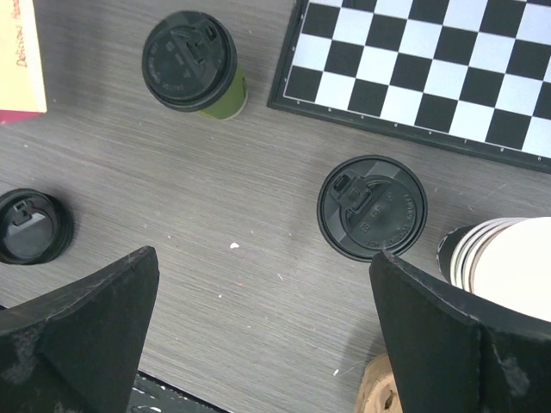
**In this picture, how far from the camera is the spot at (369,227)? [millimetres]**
300

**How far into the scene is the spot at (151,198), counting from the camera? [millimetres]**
460

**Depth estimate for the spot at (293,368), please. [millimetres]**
428

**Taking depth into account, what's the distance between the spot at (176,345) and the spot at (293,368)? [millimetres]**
146

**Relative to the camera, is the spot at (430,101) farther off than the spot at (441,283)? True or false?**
true

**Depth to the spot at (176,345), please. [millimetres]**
453

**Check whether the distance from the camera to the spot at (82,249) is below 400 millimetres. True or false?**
false

